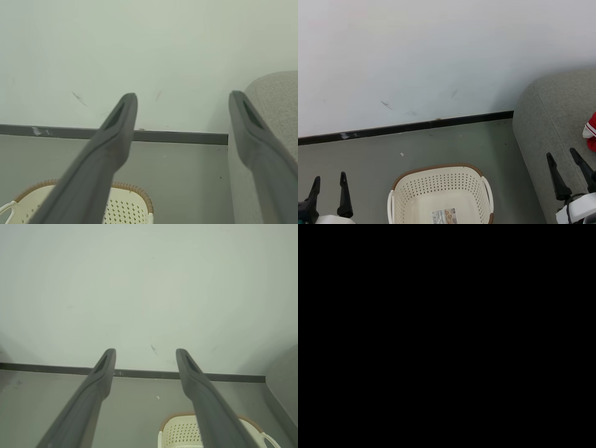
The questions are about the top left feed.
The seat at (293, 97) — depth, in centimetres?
~34.9 cm

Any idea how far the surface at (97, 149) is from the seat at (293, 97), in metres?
~0.366 m

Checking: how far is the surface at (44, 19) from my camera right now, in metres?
~0.594 m

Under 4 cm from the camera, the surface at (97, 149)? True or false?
false

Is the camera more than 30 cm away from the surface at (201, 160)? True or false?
true

